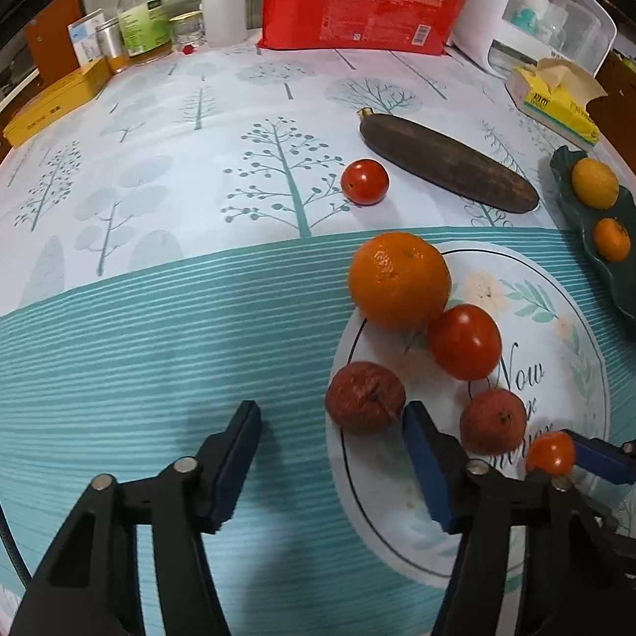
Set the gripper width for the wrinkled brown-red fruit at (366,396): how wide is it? 3.0 cm
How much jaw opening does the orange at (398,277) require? 4.3 cm
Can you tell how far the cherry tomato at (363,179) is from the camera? 14.6 cm
